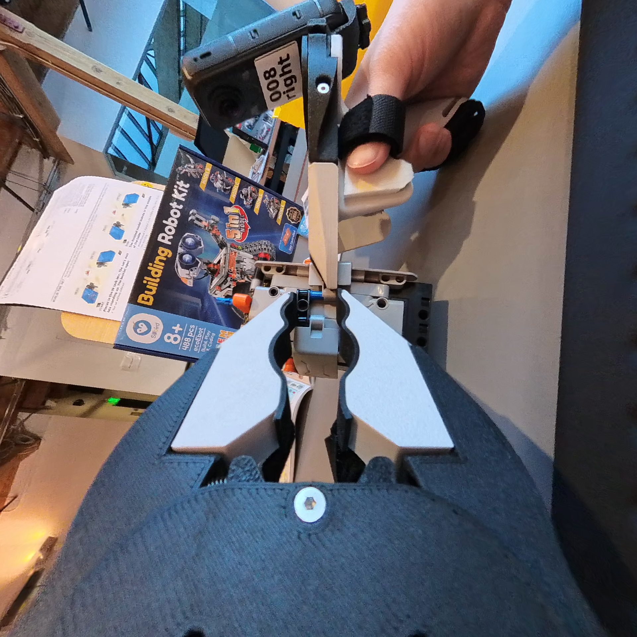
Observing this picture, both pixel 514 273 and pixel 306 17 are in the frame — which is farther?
pixel 306 17

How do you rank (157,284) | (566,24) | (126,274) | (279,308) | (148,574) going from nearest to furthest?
(148,574) < (279,308) < (566,24) < (157,284) < (126,274)

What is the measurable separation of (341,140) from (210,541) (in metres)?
0.17

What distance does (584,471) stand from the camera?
0.08 meters

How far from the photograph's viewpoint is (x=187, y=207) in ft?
1.36

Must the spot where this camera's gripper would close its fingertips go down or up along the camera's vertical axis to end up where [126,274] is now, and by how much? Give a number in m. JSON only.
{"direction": "up", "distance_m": 0.069}

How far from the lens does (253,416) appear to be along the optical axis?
0.07m

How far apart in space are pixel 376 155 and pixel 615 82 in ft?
0.30

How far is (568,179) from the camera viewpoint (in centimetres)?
12.5

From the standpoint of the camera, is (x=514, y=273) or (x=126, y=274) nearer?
(x=514, y=273)

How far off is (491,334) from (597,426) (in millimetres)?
61

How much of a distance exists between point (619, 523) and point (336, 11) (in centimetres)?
27.7

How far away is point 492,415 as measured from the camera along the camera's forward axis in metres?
0.13

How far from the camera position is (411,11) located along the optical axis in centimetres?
13.7

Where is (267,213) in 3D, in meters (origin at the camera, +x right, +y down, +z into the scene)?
(-0.091, -0.187, 0.475)

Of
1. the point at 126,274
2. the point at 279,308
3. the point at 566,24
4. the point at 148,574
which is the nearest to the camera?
the point at 148,574

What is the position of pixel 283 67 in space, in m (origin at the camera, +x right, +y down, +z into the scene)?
(-0.024, -0.170, 0.182)

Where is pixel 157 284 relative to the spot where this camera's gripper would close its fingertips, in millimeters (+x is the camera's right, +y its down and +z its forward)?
(-239, -36, 244)

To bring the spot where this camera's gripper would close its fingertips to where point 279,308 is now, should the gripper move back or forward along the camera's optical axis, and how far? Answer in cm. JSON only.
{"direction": "back", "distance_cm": 3.5}

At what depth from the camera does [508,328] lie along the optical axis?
0.431 ft

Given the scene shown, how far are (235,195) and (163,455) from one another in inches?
18.40

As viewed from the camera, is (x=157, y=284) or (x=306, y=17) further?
(x=157, y=284)

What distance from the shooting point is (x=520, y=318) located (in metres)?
0.13

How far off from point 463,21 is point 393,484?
21.6 cm

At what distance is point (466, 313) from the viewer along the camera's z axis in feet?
0.50

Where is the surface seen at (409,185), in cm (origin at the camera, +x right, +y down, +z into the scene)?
(5.0, -7.4, 14.8)

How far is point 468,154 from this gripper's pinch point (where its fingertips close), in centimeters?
14.7
